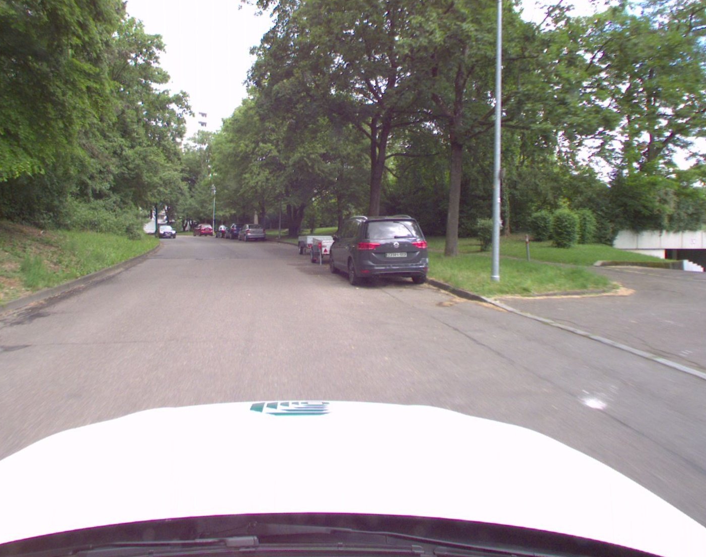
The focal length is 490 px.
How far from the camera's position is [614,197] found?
31.0m

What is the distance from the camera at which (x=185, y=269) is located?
15.6m

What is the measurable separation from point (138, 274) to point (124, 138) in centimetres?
2607

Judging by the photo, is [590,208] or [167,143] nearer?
[590,208]

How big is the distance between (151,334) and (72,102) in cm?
761

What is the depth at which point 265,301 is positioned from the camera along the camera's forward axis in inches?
365

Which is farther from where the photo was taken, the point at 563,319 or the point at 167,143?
the point at 167,143

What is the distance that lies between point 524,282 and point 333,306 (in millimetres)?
3939

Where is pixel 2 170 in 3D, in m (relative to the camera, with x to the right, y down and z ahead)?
(-7.69, -2.27, 9.47)

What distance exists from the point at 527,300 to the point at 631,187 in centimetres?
2635

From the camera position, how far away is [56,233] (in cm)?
1660

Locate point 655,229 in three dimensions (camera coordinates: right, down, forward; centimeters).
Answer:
(1795, -316, 3257)

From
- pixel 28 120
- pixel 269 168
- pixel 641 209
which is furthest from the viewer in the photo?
pixel 269 168

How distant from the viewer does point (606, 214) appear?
97.5 ft

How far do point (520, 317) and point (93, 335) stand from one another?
6.14m

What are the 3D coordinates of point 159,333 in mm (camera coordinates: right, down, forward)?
(-2726, 765, 6604)

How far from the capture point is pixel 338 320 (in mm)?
7652

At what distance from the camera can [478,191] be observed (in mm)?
34453

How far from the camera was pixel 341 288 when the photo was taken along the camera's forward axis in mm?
10968

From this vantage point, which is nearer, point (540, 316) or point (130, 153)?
point (540, 316)

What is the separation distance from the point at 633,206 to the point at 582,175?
4020 millimetres

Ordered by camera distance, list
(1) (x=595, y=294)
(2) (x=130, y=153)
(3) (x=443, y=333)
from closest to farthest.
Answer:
(3) (x=443, y=333) → (1) (x=595, y=294) → (2) (x=130, y=153)

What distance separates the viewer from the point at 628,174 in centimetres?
2907
